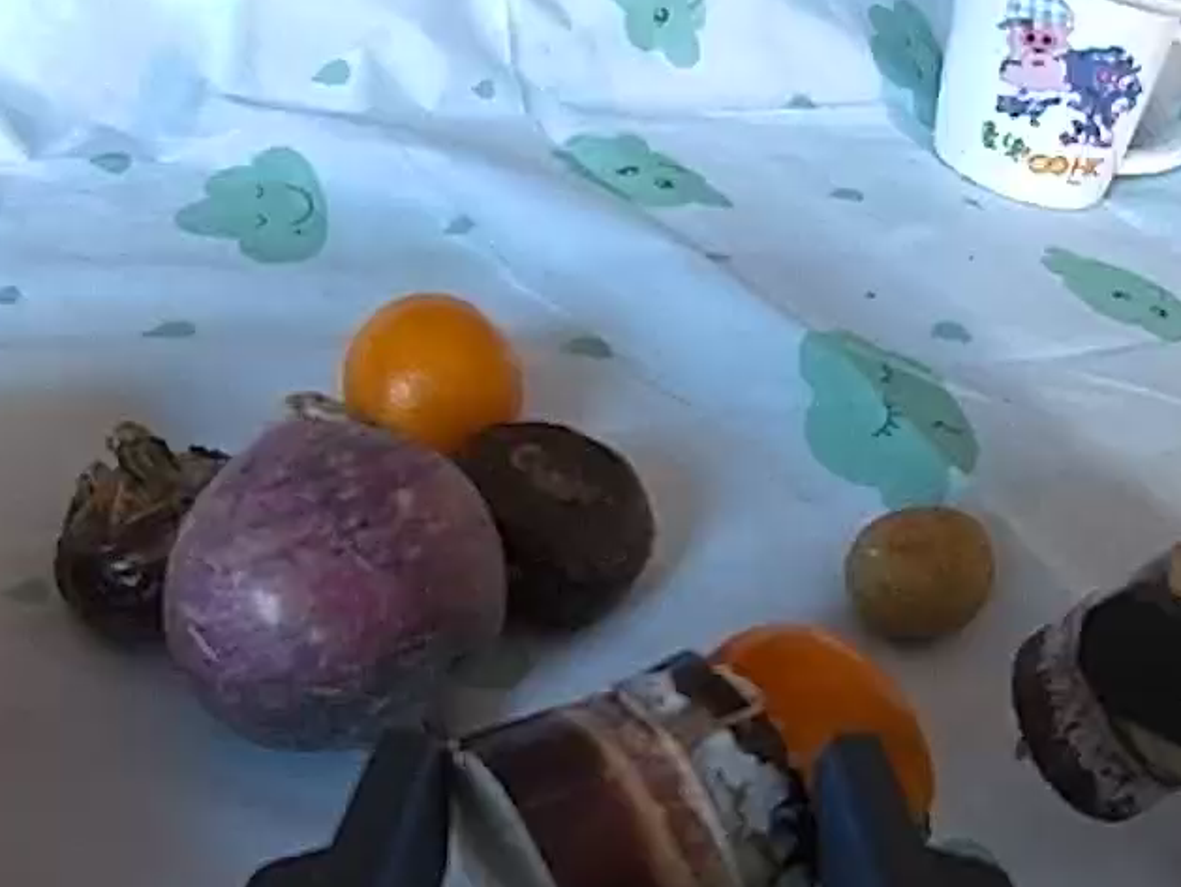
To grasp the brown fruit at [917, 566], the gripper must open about 2.7 cm.
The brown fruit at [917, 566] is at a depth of 20.0 cm.
